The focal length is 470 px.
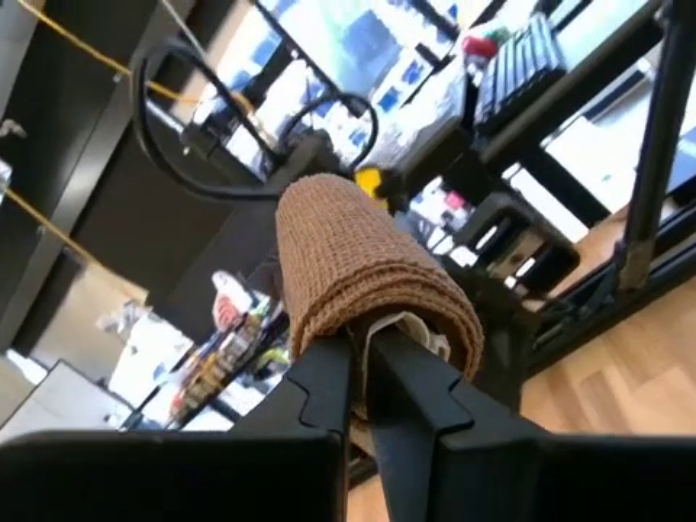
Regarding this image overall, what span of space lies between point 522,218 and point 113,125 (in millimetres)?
3721

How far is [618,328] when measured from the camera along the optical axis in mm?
494

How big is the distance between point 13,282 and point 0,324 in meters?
0.547

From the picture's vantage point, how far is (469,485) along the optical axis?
49 mm

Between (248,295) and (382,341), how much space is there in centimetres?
349.1

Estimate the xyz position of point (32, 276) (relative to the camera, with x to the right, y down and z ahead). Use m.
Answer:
(-2.801, 0.135, 3.899)

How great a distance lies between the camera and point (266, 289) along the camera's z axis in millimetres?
2529

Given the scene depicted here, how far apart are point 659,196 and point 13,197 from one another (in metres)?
4.248

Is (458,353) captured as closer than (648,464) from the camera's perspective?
No

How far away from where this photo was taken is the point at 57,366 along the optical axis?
4239mm

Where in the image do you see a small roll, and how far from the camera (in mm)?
[366,268], 103 mm

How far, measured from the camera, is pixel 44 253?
12.469 ft

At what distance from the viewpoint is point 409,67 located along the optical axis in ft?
9.948

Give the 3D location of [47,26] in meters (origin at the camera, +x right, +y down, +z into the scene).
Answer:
(-2.130, -1.662, 3.124)

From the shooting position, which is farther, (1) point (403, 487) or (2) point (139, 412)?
(2) point (139, 412)

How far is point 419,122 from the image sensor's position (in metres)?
0.947

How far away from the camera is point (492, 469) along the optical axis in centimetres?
4.4

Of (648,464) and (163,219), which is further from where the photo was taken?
(163,219)
